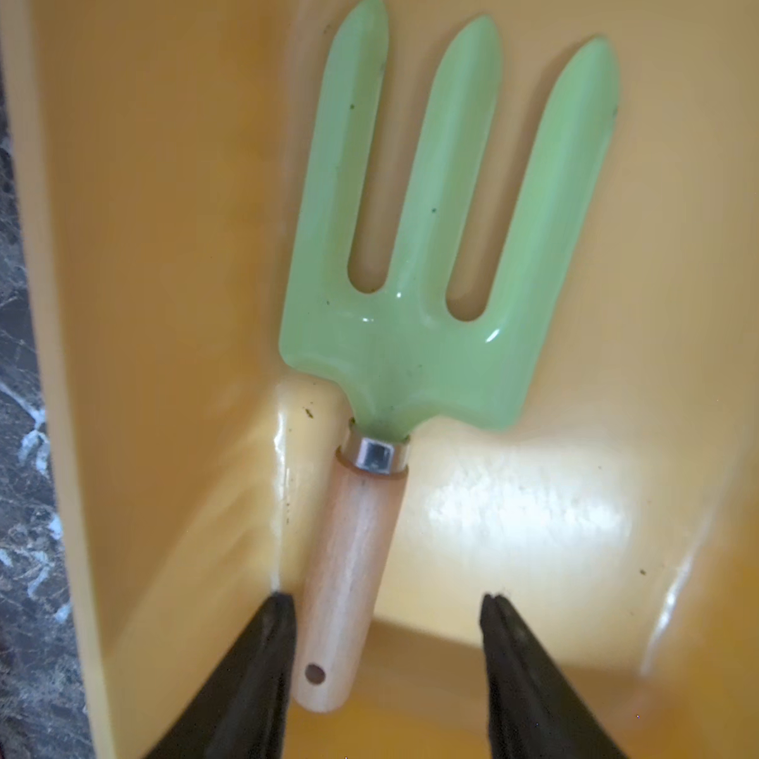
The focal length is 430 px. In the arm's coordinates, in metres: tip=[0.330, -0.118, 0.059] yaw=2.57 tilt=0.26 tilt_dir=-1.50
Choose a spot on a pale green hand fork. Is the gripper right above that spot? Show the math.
Pale green hand fork: at (418, 365)
Where the gripper would land: (408, 502)
Gap right in the picture ≈ 0.003 m
Gap up in the picture ≈ 0.045 m
Picture right, in the arm's axes = (cos(yaw), sin(yaw)) = (cos(2.57), sin(2.57)) = (-0.841, 0.541)
Picture up, in the arm's axes = (-sin(yaw), cos(yaw)) = (-0.541, -0.841)
Move = gap right × picture right + gap up × picture up = 0.003 × (-0.841, 0.541) + 0.045 × (-0.541, -0.841) = (-0.027, -0.036) m
New position = tip + move = (0.330, -0.118) + (-0.027, -0.036) = (0.303, -0.154) m
Distance to move = √((-0.027)² + (-0.036)²) = 0.045 m
Lined up (within 0.02 m)? 0.045 ≥ 0.02, so no
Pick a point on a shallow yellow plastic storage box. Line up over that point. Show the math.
Shallow yellow plastic storage box: at (730, 515)
Where the gripper would land: (408, 502)
Gap right in the picture ≈ 0.092 m
Gap up in the picture ≈ 0.007 m, after correcting for the viewing angle (in raw pixels, the point is below the landing spot)
Picture right, in the arm's axes = (cos(yaw), sin(yaw)) = (cos(2.57), sin(2.57)) = (-0.841, 0.541)
Picture up, in the arm's axes = (-sin(yaw), cos(yaw)) = (-0.541, -0.841)
Move = gap right × picture right + gap up × picture up = 0.092 × (-0.841, 0.541) + 0.007 × (-0.541, -0.841) = (-0.081, 0.044) m
New position = tip + move = (0.330, -0.118) + (-0.081, 0.044) = (0.249, -0.074) m
Distance to move = √((-0.081)² + 0.044²) = 0.092 m
Already lined up (within 0.02 m)? 0.092 ≥ 0.02, so no
